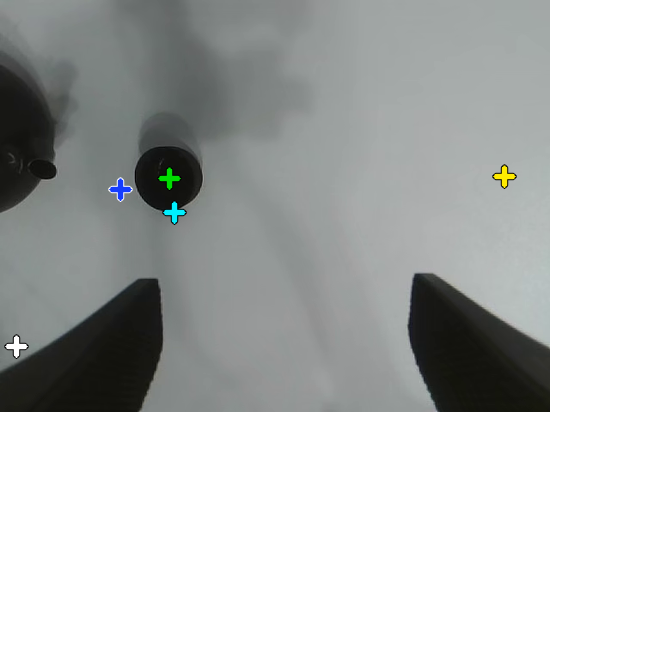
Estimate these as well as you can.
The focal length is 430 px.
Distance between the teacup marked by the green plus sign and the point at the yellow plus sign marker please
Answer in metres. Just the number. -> 0.256
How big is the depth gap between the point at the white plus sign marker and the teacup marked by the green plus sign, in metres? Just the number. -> 0.074
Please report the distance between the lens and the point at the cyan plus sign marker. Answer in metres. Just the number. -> 0.368
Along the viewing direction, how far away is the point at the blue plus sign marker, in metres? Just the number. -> 0.371
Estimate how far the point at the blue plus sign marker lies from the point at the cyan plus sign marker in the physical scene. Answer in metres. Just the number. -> 0.051
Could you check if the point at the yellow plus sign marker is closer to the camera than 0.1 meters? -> No.
